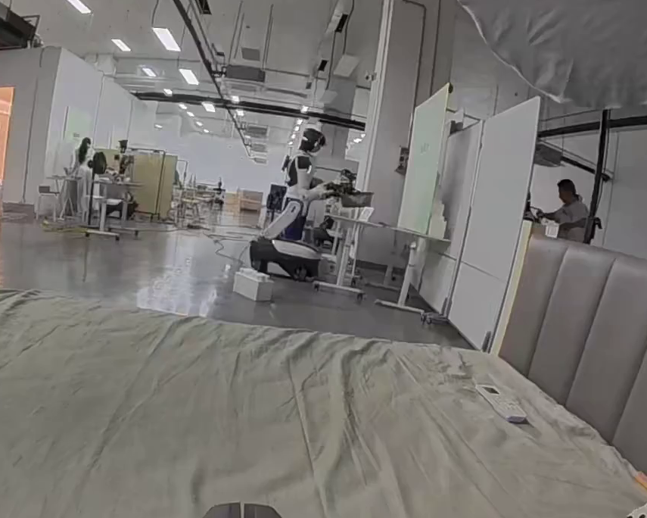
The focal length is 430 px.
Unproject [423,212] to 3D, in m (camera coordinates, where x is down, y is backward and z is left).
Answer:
(-0.449, -4.023, -0.945)

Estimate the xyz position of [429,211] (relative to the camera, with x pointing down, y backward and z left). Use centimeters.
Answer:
(-44.3, -389.4, -97.2)

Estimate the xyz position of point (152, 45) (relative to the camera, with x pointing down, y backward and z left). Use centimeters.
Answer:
(-413.2, -710.1, 299.6)

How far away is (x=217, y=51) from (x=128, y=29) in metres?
1.79

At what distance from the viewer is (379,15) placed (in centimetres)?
651.8

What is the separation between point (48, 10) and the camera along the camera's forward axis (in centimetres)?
576.9

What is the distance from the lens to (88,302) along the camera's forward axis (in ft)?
3.05

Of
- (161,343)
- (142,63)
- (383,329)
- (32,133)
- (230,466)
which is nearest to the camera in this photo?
(230,466)

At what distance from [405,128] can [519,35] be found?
5.10m

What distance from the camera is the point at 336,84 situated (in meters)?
7.61

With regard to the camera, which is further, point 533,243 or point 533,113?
point 533,113

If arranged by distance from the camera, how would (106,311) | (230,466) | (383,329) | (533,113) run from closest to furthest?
(230,466) → (106,311) → (533,113) → (383,329)

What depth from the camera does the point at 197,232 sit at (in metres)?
6.57

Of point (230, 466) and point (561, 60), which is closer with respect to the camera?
point (230, 466)

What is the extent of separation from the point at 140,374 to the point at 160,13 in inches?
304.76

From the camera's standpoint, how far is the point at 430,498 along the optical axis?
459mm

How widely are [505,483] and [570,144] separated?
987.1 centimetres

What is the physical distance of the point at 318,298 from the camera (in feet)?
12.49

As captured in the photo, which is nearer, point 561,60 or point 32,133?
point 561,60

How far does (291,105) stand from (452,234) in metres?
5.20

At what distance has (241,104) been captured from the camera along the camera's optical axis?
746.2 centimetres

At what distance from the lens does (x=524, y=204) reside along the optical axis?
2565mm

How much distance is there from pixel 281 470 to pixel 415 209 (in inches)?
155.85
